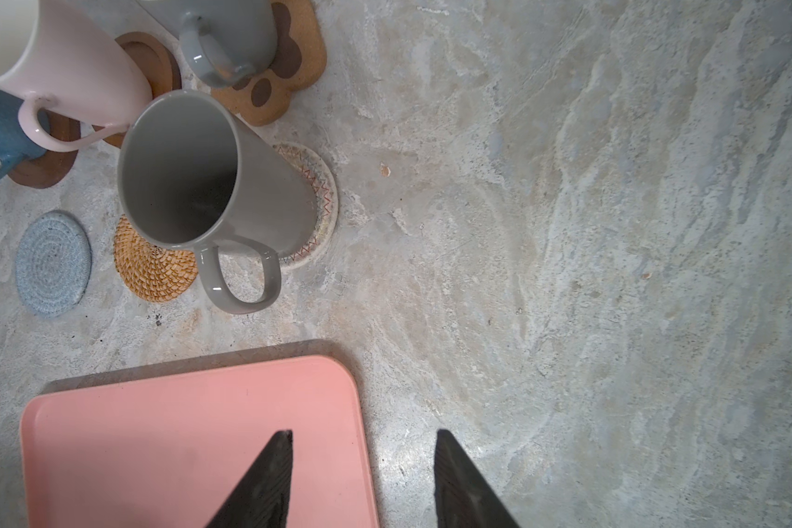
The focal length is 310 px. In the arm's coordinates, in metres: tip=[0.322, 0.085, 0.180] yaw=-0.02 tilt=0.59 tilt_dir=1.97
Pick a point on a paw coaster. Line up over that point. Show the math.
Paw coaster: at (306, 57)
Going straight down, the gripper lands at: (405, 351)
Gap right in the picture ≈ -0.083 m
Gap up in the picture ≈ 0.239 m
Picture right, in the arm's axes = (cos(yaw), sin(yaw)) = (cos(-0.02), sin(-0.02)) = (1.000, -0.020)
Picture up, in the arm's axes = (-sin(yaw), cos(yaw)) = (0.020, 1.000)
Move = gap right × picture right + gap up × picture up = -0.083 × (1.000, -0.020) + 0.239 × (0.020, 1.000) = (-0.078, 0.241) m
Goal = tip + move = (0.322, 0.085) + (-0.078, 0.241) = (0.244, 0.326) m
Length of the move = √((-0.078)² + 0.241²) = 0.253 m
Lined up before moving (within 0.02 m)? 0.253 ≥ 0.02, so no
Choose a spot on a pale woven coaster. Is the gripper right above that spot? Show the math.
Pale woven coaster: at (323, 188)
Going straight down, the gripper lands at: (405, 351)
Gap right in the picture ≈ -0.069 m
Gap up in the picture ≈ 0.130 m
Picture right, in the arm's axes = (cos(yaw), sin(yaw)) = (cos(-0.02), sin(-0.02)) = (1.000, -0.020)
Picture up, in the arm's axes = (-sin(yaw), cos(yaw)) = (0.020, 1.000)
Move = gap right × picture right + gap up × picture up = -0.069 × (1.000, -0.020) + 0.130 × (0.020, 1.000) = (-0.066, 0.131) m
Goal = tip + move = (0.322, 0.085) + (-0.066, 0.131) = (0.256, 0.216) m
Length of the move = √((-0.066)² + 0.131²) = 0.147 m
Lined up (within 0.02 m)? 0.147 ≥ 0.02, so no
